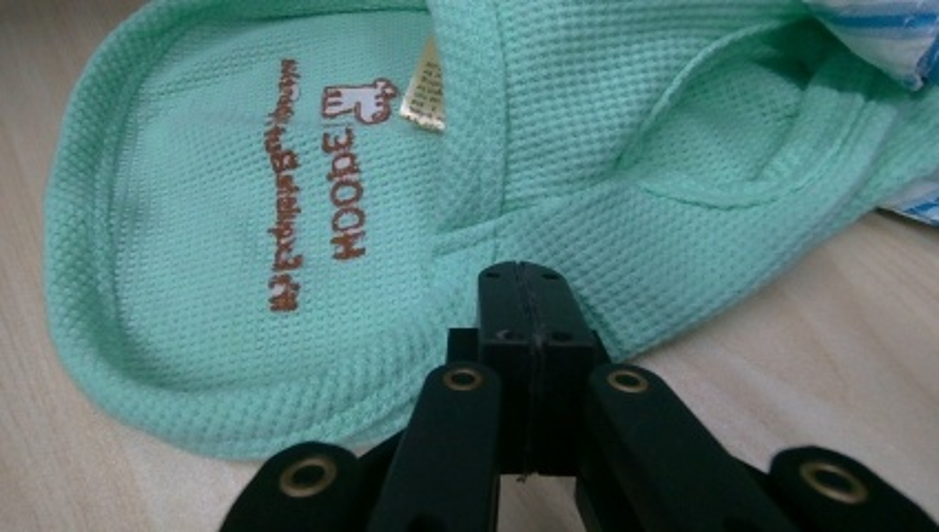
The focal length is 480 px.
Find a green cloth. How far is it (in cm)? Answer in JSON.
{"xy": [676, 136], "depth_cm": 10.6}
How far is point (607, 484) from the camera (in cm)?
6.3
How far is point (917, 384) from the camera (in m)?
0.102
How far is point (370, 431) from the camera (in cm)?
8.7
